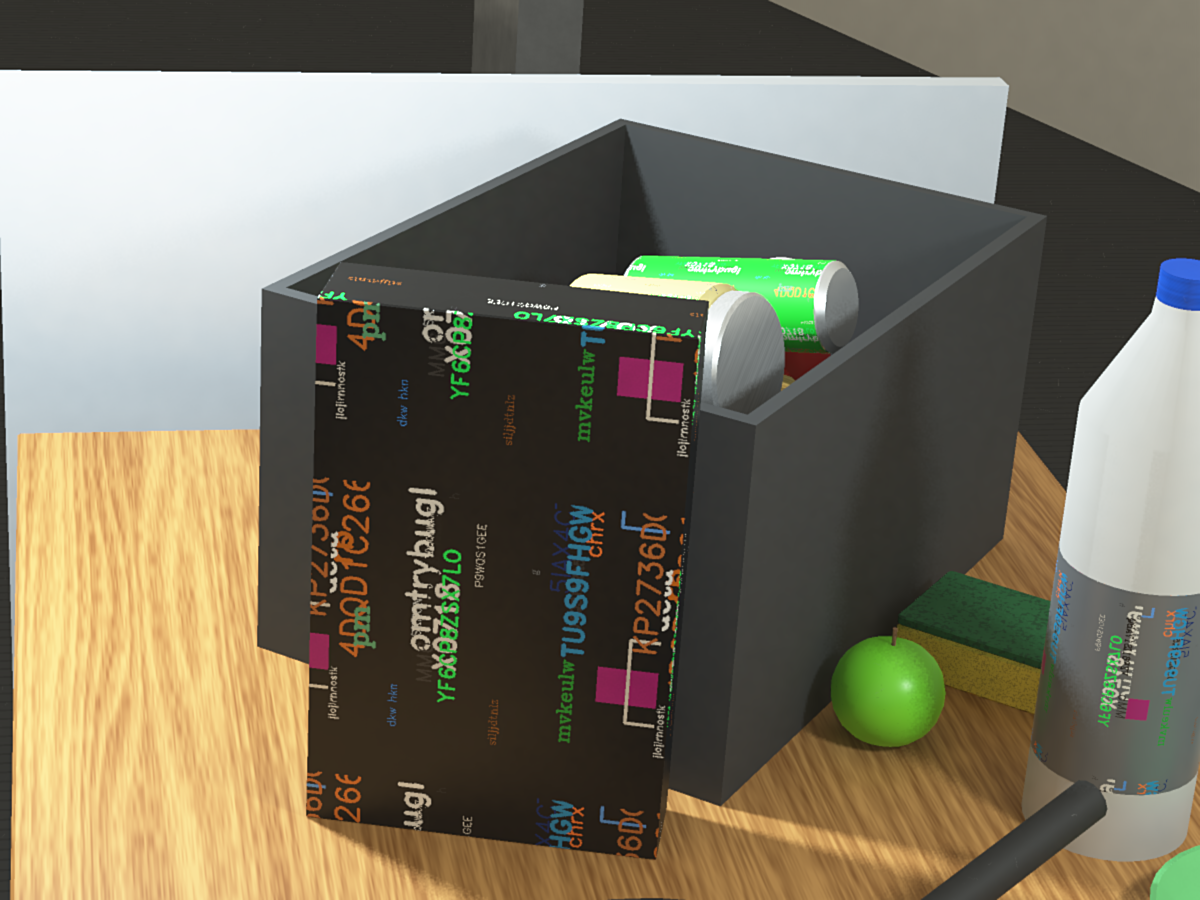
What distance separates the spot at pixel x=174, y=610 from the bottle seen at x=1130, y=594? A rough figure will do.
2 ft

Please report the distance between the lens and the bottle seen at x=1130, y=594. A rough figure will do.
4 ft

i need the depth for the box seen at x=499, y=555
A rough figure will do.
4 ft

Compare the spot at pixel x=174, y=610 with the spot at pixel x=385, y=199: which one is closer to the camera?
the spot at pixel x=174, y=610

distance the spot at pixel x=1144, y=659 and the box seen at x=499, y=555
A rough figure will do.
1 ft

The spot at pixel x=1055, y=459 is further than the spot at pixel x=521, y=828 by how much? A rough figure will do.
7 ft

